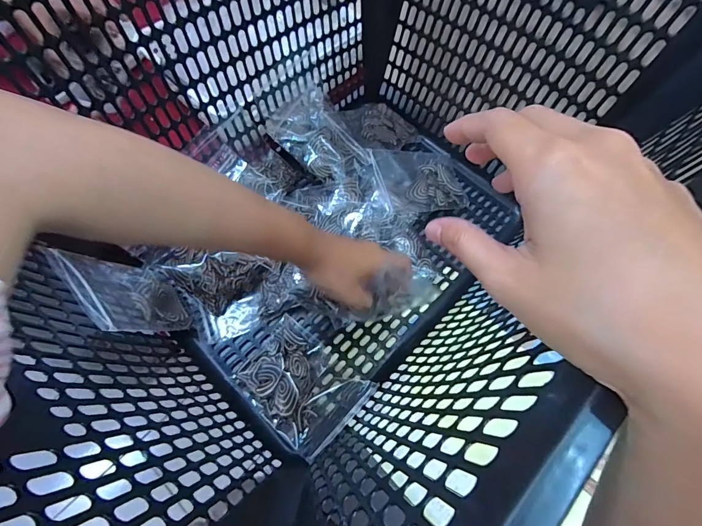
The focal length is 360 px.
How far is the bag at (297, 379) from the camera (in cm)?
39.1
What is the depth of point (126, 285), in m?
0.353
